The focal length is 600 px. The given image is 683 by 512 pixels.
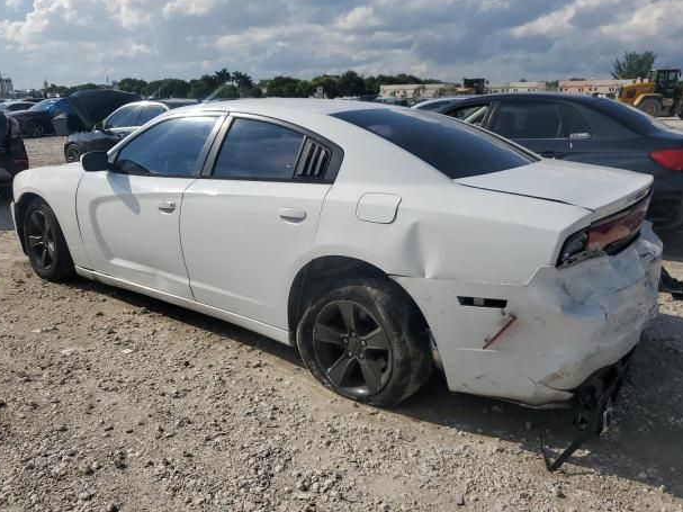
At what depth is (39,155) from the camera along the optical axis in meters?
16.7

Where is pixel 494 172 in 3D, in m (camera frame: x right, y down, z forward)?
(0.78, -0.43, 3.07)

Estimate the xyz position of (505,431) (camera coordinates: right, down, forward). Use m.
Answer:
(0.80, 0.86, 2.92)

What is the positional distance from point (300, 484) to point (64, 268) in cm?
333

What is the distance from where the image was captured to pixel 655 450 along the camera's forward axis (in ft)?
8.96

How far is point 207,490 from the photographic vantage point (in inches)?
99.0

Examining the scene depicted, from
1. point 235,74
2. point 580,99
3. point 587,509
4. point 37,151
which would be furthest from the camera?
point 235,74

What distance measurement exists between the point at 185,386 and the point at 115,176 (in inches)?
68.9

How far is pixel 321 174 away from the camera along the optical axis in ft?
10.5

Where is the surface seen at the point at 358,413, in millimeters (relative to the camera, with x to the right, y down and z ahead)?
(87, 812, 3094)

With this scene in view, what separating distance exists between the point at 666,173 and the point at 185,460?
16.2ft

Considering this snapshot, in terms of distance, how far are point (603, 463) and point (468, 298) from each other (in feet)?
3.15

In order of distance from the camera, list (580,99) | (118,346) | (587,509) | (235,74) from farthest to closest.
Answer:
(235,74)
(580,99)
(118,346)
(587,509)

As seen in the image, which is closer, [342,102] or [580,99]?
[342,102]

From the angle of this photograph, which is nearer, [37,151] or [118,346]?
[118,346]

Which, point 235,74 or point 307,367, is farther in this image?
point 235,74

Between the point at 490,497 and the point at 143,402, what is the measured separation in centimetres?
186

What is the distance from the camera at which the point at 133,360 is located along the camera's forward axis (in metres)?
3.75

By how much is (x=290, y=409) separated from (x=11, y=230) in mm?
5823

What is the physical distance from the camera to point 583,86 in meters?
43.0

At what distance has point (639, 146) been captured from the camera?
5.63 meters

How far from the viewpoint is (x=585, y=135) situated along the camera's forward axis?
594 cm

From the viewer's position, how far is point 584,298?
8.13 ft
